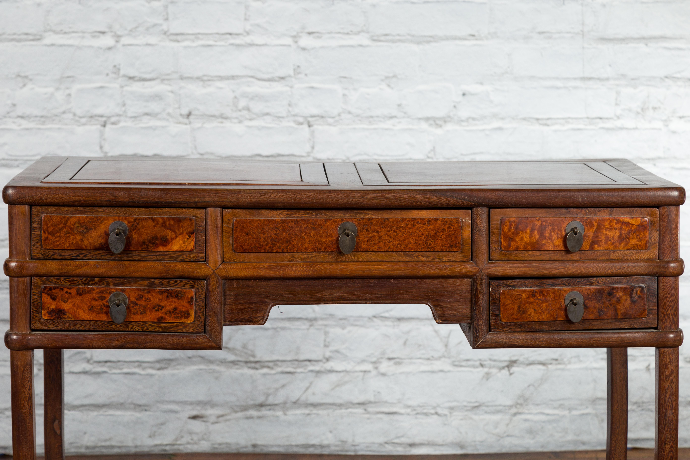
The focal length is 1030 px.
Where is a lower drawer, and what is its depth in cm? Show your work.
Pixel: (118, 304)
Endpoints: (31, 303), (203, 305)
Apparent span = sqrt((203 - 31)**2 + (305 - 303)**2) = 172 px
Physical span ~ 29.9 cm
Depth = focal length * physical span / apparent span = 1030 * 29.9 / 172 = 179.1 cm
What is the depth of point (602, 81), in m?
2.404
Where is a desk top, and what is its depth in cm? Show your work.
Pixel: (341, 185)
Endpoints: (7, 185), (684, 190)
Apparent span = sqrt((684 - 7)**2 + (190 - 185)**2) = 677 px
Physical span ~ 118.4 cm
Depth = focal length * physical span / apparent span = 1030 * 118.4 / 677 = 180.1 cm
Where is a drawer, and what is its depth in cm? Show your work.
Pixel: (326, 234)
Endpoints: (223, 234), (469, 234)
Apparent span = 469 - 223 = 246 px
Physical span ~ 42.6 cm
Depth = focal length * physical span / apparent span = 1030 * 42.6 / 246 = 178.4 cm
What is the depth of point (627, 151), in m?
2.432
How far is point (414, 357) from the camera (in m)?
2.498
